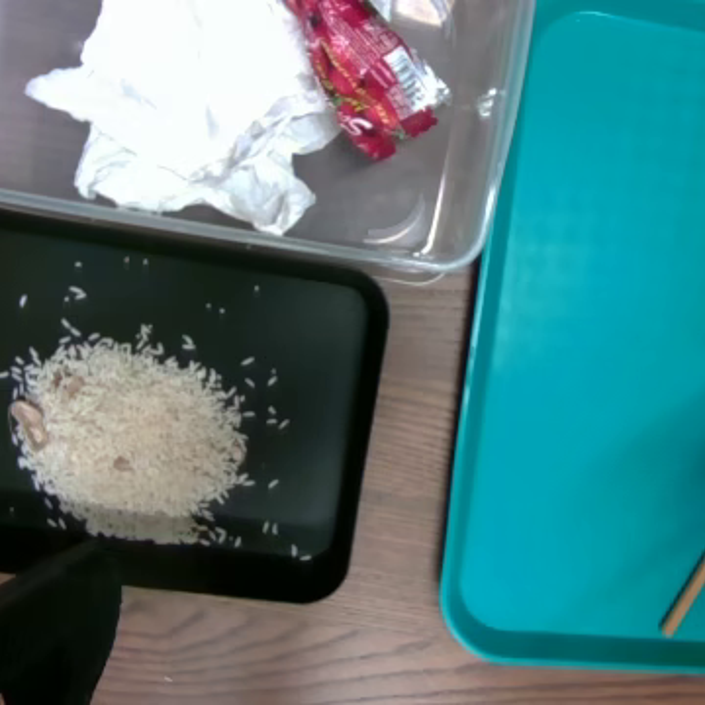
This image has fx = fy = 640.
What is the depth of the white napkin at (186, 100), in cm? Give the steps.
Physical size ≈ 15.4 cm
Edge pixels: (46, 75), (337, 128)
Apparent size = √((337 − 46)² + (128 − 75)²) = 296 px
Depth = focal length × physical size ÷ apparent size = 640 × 15.4 ÷ 296 = 33.3 cm
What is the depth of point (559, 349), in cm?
39.3
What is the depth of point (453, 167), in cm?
37.1
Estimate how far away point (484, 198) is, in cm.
30.0
